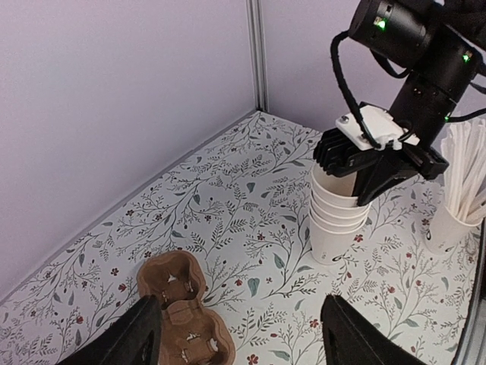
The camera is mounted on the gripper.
**Question:** whats the distance gripper tips -> the brown cardboard cup carrier at (178,308)
Report lengths in inches. Roughly is fine.
**Answer:** 11 in.

